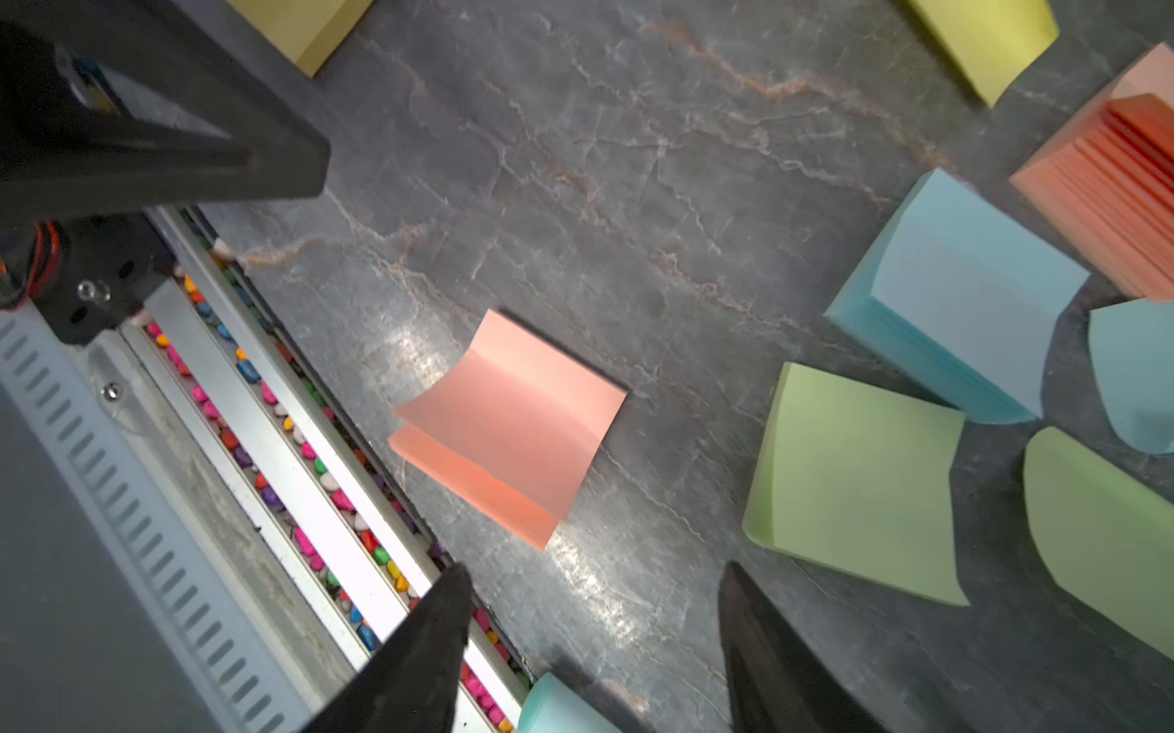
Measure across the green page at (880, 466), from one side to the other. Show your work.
Real span ~ 7.6 cm
Edge pixels: (850, 573), (901, 395)
Span in the image = sqrt((901 - 850)**2 + (573 - 395)**2) = 185 px
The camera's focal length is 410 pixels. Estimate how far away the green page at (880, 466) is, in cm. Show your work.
Depth = focal length * real span / span in the image = 410 * 7.6 / 185 = 16.8 cm
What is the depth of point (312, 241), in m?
0.216
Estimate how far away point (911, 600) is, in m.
0.190
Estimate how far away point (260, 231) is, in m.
0.219
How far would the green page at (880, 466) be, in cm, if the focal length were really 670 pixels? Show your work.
Depth = focal length * real span / span in the image = 670 * 7.6 / 185 = 27.5 cm
